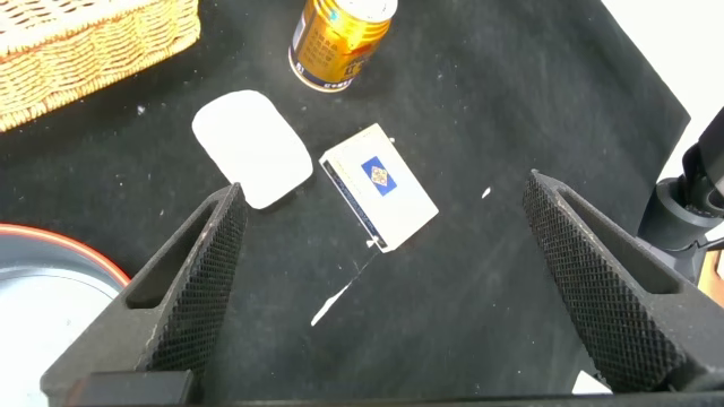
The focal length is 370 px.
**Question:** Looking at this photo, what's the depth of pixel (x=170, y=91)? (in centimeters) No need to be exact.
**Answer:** 27 cm

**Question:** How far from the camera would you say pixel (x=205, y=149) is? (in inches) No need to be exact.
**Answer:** 11 in

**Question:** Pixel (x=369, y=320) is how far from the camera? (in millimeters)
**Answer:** 281 mm

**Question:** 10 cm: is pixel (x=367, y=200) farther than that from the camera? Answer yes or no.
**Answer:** Yes

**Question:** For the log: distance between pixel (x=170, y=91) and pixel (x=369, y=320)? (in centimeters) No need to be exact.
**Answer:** 23 cm

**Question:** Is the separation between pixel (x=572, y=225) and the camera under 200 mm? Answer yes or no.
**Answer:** Yes

